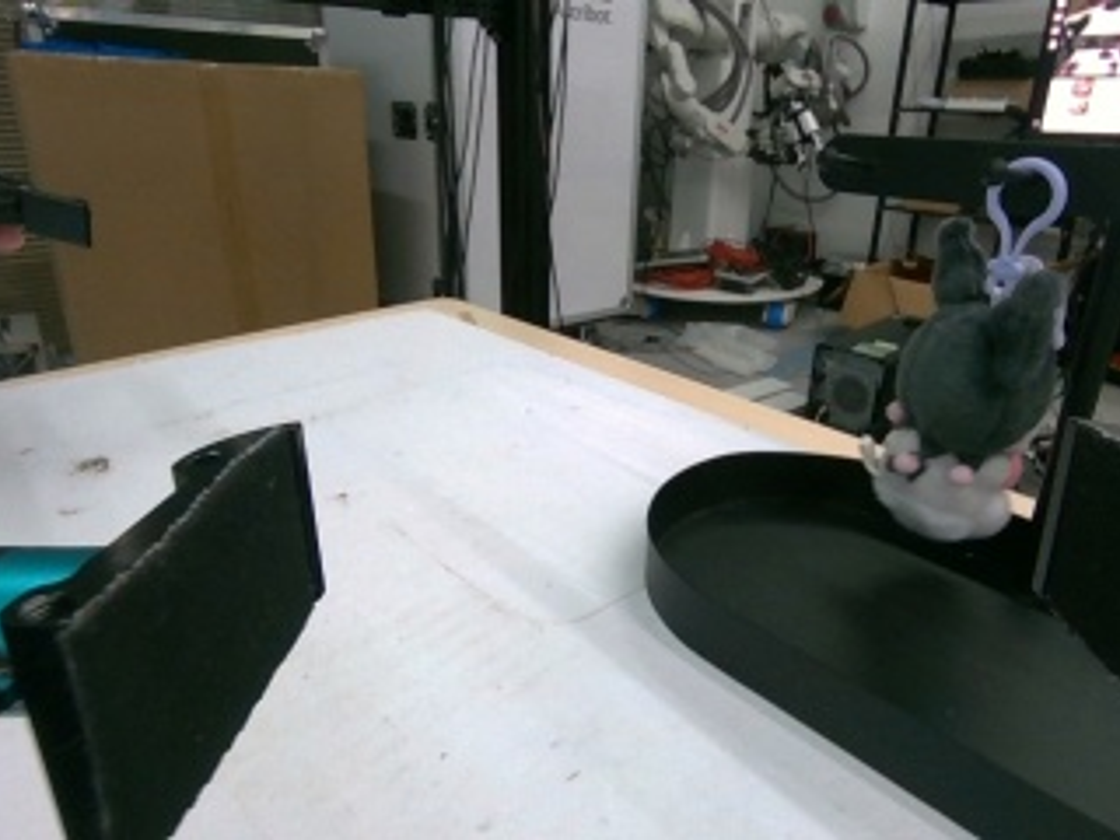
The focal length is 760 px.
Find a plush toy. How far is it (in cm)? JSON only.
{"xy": [978, 365], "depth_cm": 29.0}
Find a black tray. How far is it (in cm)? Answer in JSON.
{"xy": [887, 628], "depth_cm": 32.1}
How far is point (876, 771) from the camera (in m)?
0.25
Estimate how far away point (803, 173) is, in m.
3.48
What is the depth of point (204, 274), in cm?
187.4
